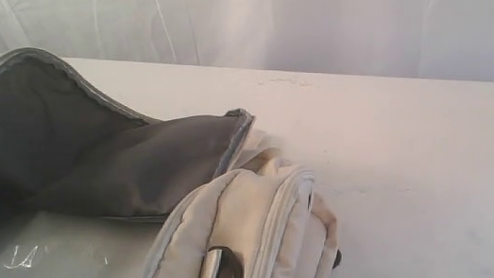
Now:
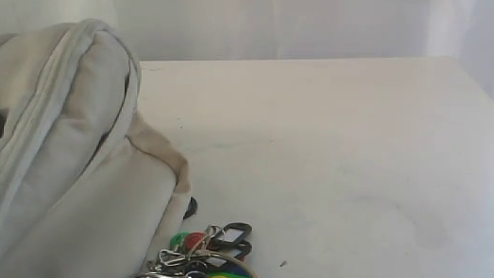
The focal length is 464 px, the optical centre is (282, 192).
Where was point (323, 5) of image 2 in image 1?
[477, 24]
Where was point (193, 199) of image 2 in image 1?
[338, 251]
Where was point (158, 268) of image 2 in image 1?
out of view
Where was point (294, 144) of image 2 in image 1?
[428, 196]
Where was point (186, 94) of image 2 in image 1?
[333, 119]
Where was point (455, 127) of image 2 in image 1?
out of view
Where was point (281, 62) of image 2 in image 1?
[424, 83]
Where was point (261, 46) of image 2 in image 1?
[406, 58]
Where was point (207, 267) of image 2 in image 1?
out of view
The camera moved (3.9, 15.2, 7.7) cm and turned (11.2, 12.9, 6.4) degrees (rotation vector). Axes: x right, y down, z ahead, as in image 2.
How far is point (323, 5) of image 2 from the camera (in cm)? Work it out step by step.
Same point in image 1: (477, 24)
Lens distortion: small
With the camera's turn undone = (477, 24) rotated by (-11.2, -12.9, -6.4) degrees = (344, 115)
Parallax in y = 115 - 5 = 110 px
Pixels from centre = 115 - 192 = -77 px
Depth = (focal length * move down - pixels from centre * move ahead) / parallax = (464 * 15.2 - (-77) * 7.7) / 110 = (7052.8 - (-592.9)) / 110 = 7645.7 / 110 = 69.5 cm
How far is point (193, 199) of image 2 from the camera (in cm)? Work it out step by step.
Same point in image 1: (338, 251)
Lens distortion: small
With the camera's turn undone = (338, 251) rotated by (-11.2, -12.9, -6.4) degrees = (245, 346)
Parallax in y = 346 - 199 = 147 px
Pixels from centre = 346 - 192 = 154 px
Depth = (focal length * move down - pixels from centre * move ahead) / parallax = (464 * 15.2 - 154 * 7.7) / 147 = (7052.8 - 1185.8) / 147 = 5867 / 147 = 39.9 cm
